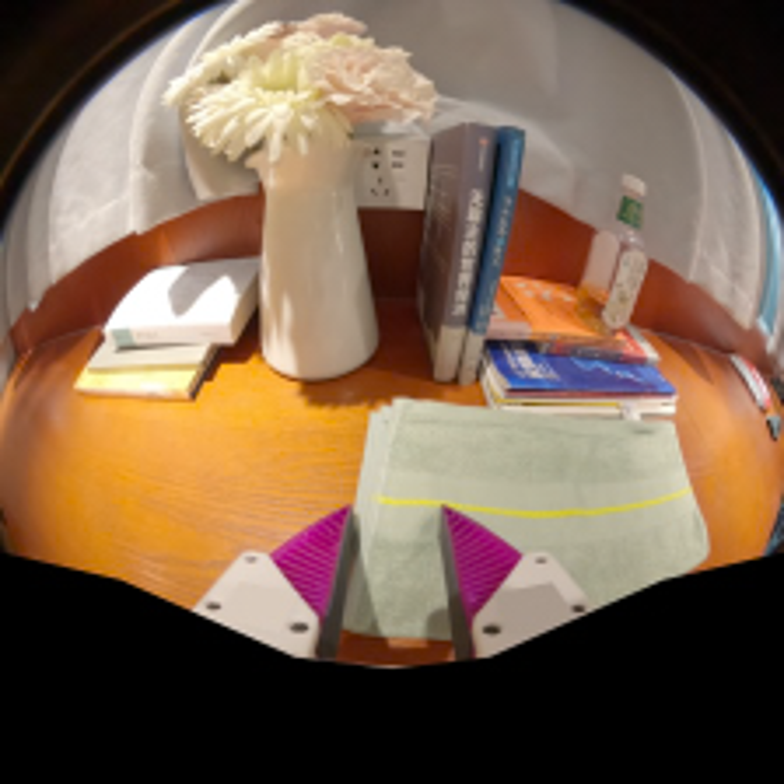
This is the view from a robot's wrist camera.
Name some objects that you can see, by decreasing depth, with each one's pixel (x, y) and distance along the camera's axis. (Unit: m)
1. orange book: [526, 309], 0.320 m
2. white book: [201, 302], 0.290 m
3. blue book: [516, 369], 0.283 m
4. white power outlet: [393, 169], 0.266 m
5. clear plastic bottle: [610, 285], 0.257 m
6. white vase: [316, 302], 0.250 m
7. blue book: [481, 299], 0.237 m
8. green towel: [614, 502], 0.193 m
9. gray book: [460, 169], 0.176 m

